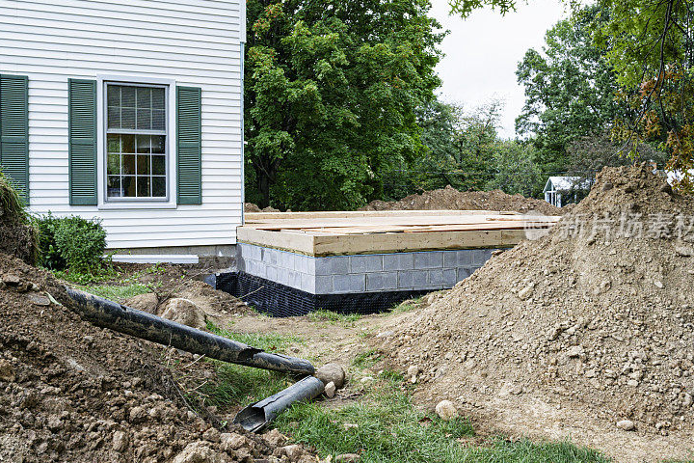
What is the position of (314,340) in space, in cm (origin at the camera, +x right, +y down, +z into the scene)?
(-30, 100, 553)

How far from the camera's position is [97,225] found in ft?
28.9

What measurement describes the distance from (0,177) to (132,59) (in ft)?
18.7

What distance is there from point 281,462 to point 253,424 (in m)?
0.68

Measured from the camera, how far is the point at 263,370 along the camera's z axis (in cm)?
449

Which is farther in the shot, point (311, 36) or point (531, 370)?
point (311, 36)

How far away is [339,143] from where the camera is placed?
17367 millimetres

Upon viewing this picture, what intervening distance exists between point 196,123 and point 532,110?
2959cm

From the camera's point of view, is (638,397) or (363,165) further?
(363,165)

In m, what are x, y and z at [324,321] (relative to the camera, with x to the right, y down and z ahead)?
(-0.24, 0.95, 6.34)

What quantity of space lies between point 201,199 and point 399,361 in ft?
19.4

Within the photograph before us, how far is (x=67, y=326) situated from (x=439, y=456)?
6.86ft

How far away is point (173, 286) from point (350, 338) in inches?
139

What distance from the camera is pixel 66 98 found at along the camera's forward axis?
8.88m

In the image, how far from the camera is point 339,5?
1723 cm

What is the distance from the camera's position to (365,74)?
1662 centimetres

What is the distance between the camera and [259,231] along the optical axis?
8315mm

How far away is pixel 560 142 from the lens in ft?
107

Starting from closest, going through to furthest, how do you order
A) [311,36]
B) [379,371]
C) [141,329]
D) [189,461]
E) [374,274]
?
1. [189,461]
2. [141,329]
3. [379,371]
4. [374,274]
5. [311,36]

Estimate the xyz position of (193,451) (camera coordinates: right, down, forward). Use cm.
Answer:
(-61, 87, 239)

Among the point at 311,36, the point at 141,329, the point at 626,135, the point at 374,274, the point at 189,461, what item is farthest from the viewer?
the point at 311,36

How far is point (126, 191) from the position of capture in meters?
9.36

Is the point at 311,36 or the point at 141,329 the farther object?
the point at 311,36
